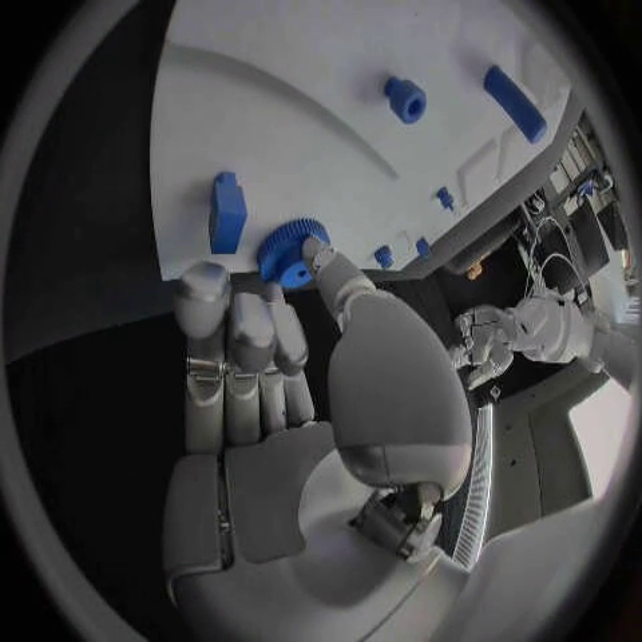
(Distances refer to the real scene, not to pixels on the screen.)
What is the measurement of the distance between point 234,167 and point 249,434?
0.106m

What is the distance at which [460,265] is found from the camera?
106.1cm

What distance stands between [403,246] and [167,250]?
11.13 inches

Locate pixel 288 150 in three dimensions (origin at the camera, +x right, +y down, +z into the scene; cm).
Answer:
(-1.3, -6.7, 7.3)

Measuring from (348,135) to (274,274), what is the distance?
0.091 m

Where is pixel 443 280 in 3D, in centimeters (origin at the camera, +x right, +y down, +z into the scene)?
(189.6, -49.0, 225.4)

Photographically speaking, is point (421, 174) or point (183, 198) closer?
point (183, 198)

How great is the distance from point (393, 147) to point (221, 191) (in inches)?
3.59

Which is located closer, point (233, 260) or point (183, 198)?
point (183, 198)

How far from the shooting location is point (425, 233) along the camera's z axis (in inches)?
9.30

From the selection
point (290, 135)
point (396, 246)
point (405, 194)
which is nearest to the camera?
point (290, 135)

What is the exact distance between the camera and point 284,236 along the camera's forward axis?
0.378 ft

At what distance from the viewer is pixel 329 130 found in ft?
0.230

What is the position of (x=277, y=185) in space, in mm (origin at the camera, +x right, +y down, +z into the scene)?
(-21, -61, 88)

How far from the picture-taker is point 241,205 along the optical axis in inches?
2.56

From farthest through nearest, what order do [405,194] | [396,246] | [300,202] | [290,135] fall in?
[396,246] > [405,194] > [300,202] > [290,135]

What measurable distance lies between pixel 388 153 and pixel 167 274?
155 mm

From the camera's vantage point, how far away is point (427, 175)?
0.121 meters

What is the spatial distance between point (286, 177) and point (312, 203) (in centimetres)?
2.9

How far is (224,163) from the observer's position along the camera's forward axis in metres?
0.064

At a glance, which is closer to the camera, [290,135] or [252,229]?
[290,135]

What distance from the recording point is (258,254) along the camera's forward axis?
12.7 centimetres

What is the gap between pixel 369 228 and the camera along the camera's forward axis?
16.6cm
